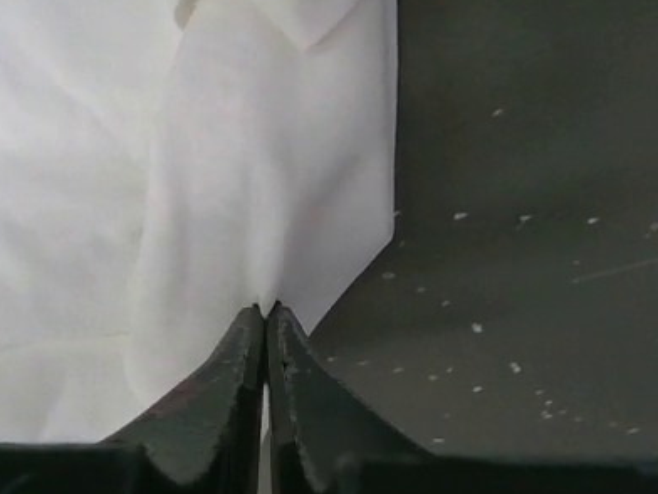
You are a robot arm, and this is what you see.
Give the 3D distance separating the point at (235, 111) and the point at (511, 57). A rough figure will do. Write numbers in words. Six centimetres
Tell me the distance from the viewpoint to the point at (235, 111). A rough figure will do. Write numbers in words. Fourteen centimetres
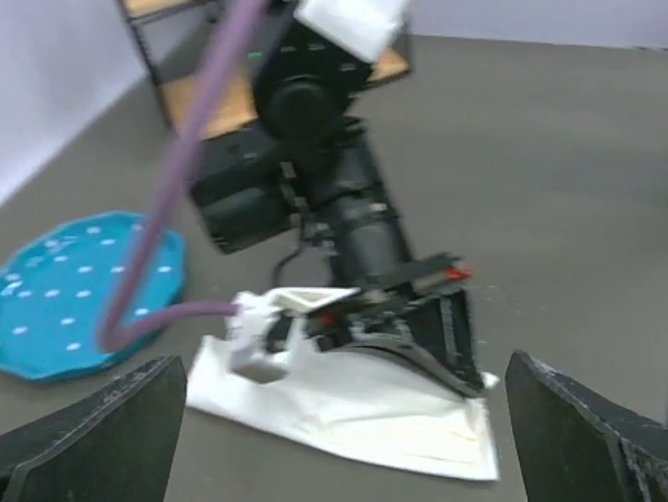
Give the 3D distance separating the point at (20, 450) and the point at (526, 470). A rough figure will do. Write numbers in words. Ten centimetres
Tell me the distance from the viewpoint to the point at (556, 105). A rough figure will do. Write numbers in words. Sixty-six centimetres
